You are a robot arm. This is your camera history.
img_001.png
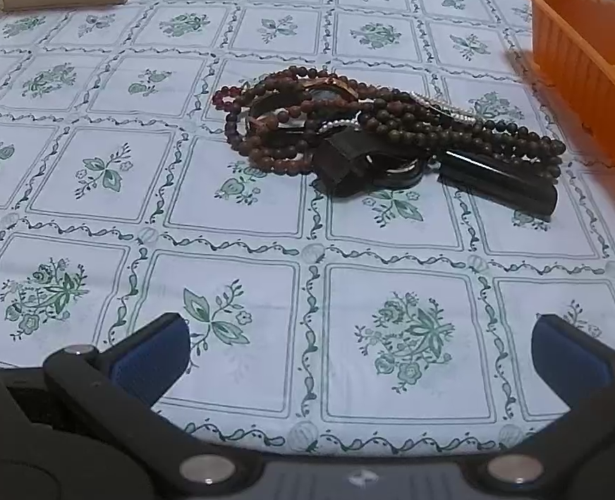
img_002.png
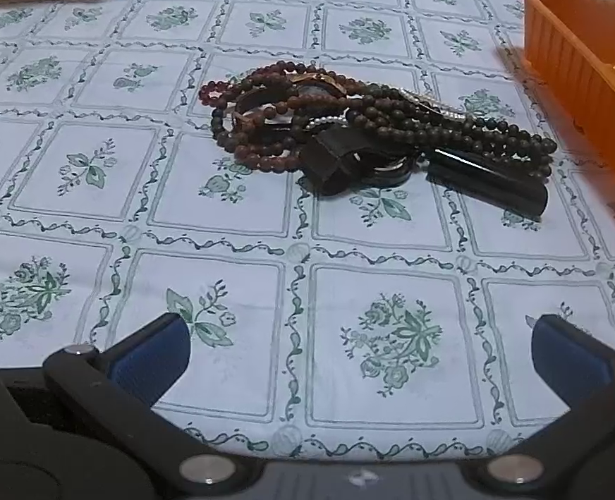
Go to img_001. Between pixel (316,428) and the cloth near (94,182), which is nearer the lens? Pixel (316,428).
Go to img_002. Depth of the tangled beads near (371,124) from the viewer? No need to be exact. 12 inches.
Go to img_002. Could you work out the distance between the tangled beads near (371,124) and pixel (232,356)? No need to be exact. 6 inches.
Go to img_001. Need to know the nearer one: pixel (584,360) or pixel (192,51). Pixel (584,360).
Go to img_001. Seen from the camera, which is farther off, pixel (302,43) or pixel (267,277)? Pixel (302,43).
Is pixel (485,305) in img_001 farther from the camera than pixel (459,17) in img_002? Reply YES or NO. NO.
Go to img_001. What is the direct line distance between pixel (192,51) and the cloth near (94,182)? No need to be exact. 6 inches.
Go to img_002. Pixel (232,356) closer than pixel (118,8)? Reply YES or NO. YES.
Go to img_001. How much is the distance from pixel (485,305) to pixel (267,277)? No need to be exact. 4 inches.
